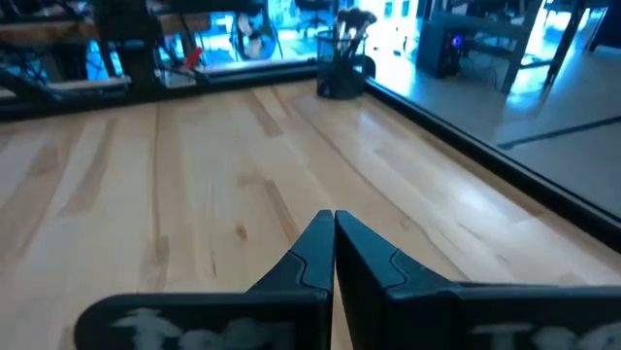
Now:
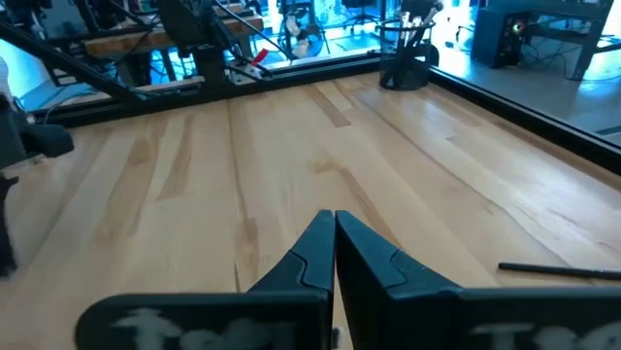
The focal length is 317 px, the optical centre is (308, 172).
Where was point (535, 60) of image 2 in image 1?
[471, 72]
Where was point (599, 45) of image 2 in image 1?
[522, 62]
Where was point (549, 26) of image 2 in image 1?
[483, 42]
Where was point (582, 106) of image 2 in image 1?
[509, 116]
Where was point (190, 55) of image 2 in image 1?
[114, 53]
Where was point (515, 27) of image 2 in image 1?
[454, 41]
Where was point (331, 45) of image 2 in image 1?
[284, 47]
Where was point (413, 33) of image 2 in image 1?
[348, 44]
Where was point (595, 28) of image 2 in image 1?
[519, 47]
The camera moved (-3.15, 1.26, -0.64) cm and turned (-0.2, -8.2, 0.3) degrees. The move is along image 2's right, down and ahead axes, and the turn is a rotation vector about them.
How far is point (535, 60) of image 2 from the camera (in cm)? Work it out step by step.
In image 1: (471, 72)
Lens distortion: small
With the camera's turn undone = (471, 72) rotated by (0.2, 8.2, -0.3) degrees = (533, 61)
Disparity in x = 533 - 535 = -2 px, too small to triangulate
Depth ~ 301.4 cm
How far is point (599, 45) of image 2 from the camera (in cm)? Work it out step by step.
In image 1: (522, 62)
Lens distortion: small
With the camera's turn undone = (522, 62) rotated by (0.2, 8.2, -0.3) degrees = (595, 46)
Disparity in x = 595 - 599 = -4 px, too small to triangulate
Depth ~ 246.6 cm
